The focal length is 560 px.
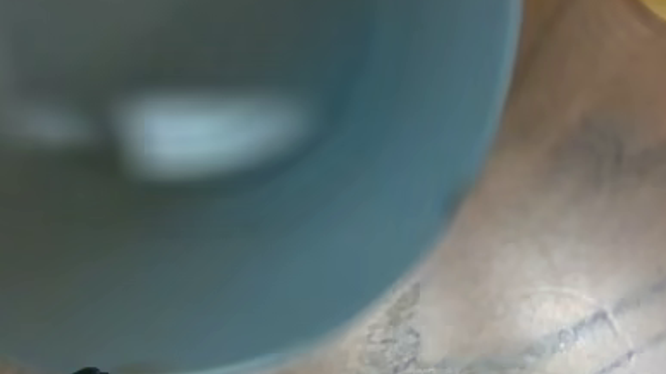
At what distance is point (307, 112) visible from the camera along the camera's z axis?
0.425 ft

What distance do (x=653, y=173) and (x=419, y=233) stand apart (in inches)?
2.27

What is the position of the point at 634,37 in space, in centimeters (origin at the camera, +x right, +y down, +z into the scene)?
(6.7, -3.3, 12.1)

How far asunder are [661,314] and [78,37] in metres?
0.157

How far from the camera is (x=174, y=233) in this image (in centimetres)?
13.9

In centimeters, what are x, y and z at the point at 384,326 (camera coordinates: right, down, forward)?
(1.4, 3.7, 14.4)

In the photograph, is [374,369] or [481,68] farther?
[374,369]

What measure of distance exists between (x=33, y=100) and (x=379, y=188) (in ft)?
0.268

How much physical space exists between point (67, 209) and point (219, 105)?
0.046 metres

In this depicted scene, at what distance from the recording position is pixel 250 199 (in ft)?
0.447

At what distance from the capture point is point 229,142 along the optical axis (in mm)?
133

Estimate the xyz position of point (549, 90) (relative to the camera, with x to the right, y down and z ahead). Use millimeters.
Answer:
(49, -22, 126)

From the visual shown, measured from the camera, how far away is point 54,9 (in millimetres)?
125

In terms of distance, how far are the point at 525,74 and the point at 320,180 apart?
5.3cm

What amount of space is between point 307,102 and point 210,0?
30 mm

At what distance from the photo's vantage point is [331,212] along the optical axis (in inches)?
5.33

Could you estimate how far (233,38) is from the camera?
0.411 ft

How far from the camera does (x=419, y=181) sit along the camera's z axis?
0.132 metres

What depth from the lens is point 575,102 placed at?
0.414 ft
